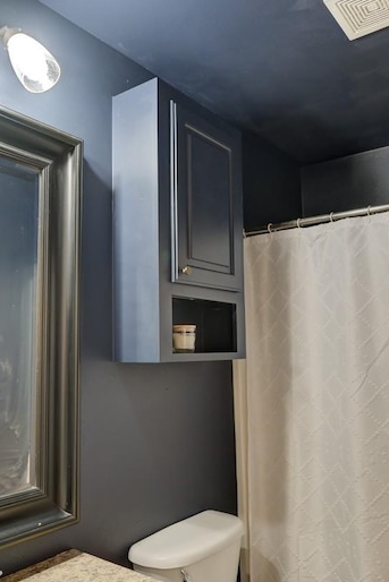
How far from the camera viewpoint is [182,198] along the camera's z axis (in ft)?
5.04

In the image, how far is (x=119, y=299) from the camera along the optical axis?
151 centimetres

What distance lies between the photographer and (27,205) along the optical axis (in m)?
1.32

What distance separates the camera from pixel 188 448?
1812 millimetres

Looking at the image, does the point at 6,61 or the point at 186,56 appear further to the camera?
the point at 186,56

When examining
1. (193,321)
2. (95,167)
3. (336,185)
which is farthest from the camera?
(336,185)

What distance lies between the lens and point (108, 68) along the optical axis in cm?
162

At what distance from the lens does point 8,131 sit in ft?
4.17

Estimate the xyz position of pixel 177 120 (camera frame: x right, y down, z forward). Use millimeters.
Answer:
(-51, -520, 1559)

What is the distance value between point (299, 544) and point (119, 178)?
1.46 metres

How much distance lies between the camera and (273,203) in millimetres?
2362

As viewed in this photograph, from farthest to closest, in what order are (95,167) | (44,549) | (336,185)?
1. (336,185)
2. (95,167)
3. (44,549)

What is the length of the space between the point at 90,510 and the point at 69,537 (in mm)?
92

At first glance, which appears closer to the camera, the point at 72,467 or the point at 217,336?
the point at 72,467

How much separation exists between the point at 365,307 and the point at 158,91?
3.26ft

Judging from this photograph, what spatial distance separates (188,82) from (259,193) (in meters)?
0.61

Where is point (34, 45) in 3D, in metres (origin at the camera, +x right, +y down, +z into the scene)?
(-0.39, -0.59, 1.25)

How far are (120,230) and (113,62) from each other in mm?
556

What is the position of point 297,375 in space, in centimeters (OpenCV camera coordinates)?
(39, 33, 188)

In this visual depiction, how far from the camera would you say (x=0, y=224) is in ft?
4.11

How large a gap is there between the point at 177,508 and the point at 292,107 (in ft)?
5.17

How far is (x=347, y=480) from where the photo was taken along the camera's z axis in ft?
5.67

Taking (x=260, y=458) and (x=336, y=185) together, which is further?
(x=336, y=185)
